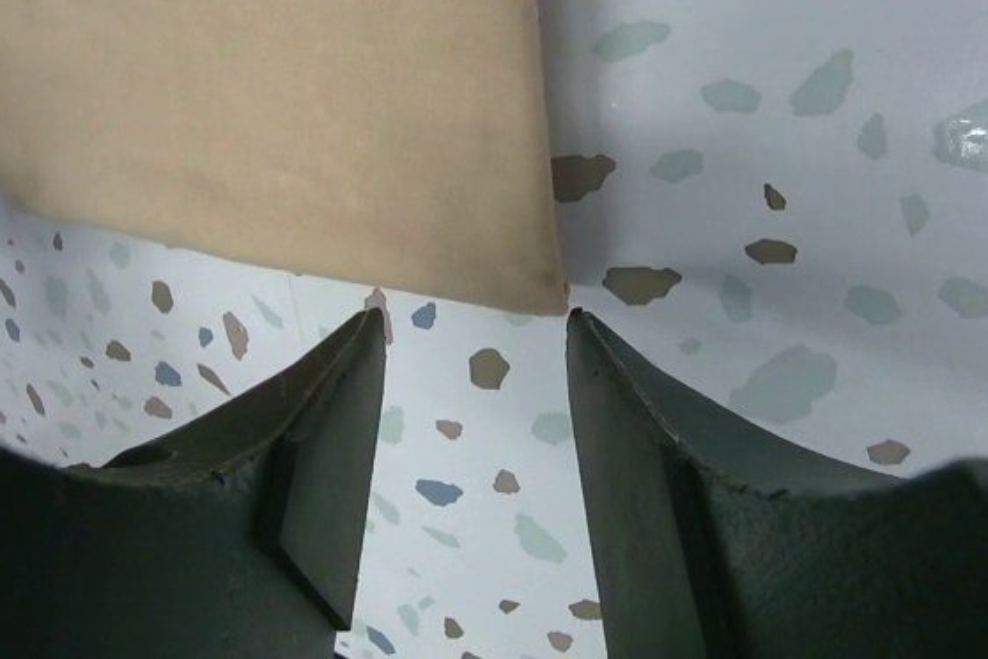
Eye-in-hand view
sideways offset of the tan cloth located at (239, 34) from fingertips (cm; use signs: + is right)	-7
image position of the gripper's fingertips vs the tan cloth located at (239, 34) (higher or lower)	lower
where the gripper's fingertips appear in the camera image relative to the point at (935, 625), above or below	above
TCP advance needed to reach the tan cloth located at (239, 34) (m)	0.09
